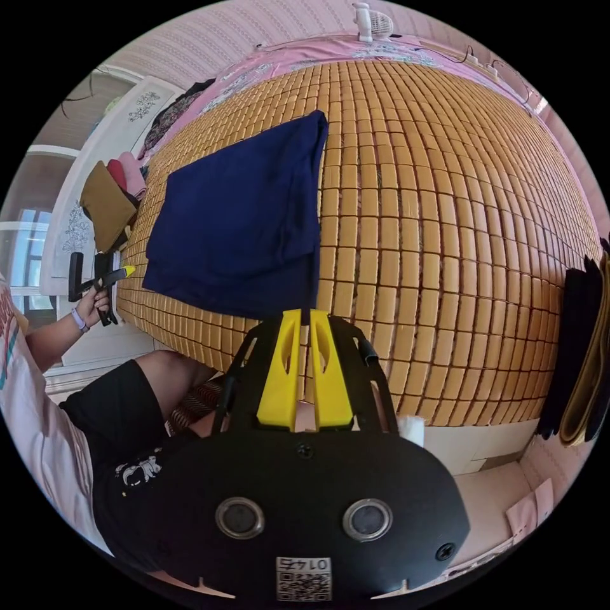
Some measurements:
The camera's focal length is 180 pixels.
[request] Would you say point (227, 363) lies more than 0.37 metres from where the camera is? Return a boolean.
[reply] false
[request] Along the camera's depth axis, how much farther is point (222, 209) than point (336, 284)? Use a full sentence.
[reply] The depth offset of point (222, 209) relative to point (336, 284) is 0.055 metres.
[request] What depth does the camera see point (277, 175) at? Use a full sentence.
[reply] Looking through the camera, point (277, 175) is about 0.210 metres away.
